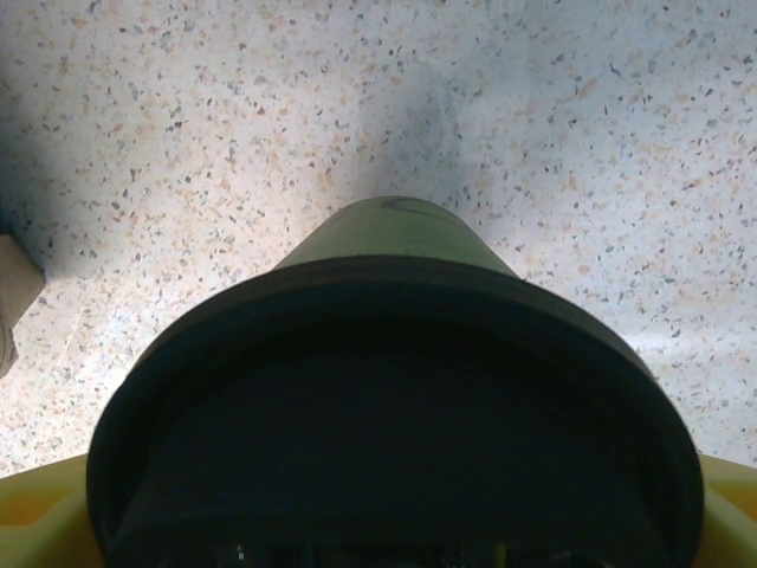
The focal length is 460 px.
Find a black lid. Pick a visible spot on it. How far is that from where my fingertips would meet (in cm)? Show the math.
Where the fingertips would meet: at (387, 460), depth ~ 9.3 cm
Black lid: at (345, 401), depth ~ 5.1 cm
Forward = object depth - fingertip depth = 5.1 - 9.3 = -4.2 cm
Right of the fingertips ~ -0.5 cm
Down from the fingertips ~ -2.2 cm
Total distance = sqrt(forward**2 + right**2 + down**2) = sqrt((-4.2)**2 + (-0.5)**2 + (-2.2)**2) = 4.8 cm
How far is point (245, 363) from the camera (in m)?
0.058
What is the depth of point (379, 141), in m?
0.174
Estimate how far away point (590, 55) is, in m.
0.161
